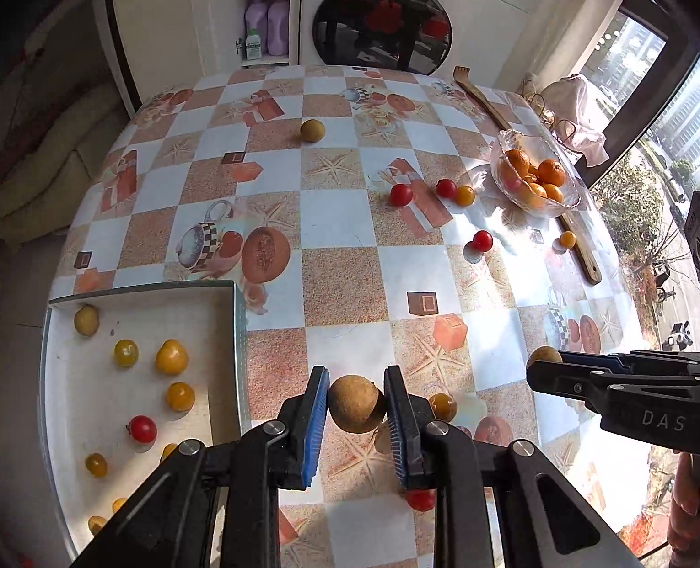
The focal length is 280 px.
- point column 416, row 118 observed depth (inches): 13.0
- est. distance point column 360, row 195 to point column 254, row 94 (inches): 10.1
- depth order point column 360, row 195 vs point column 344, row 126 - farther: point column 344, row 126
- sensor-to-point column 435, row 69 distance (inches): 32.1
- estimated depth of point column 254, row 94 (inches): 13.0
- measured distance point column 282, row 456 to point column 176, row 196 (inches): 10.9
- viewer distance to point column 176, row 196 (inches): 9.6
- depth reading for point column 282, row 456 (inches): 2.7
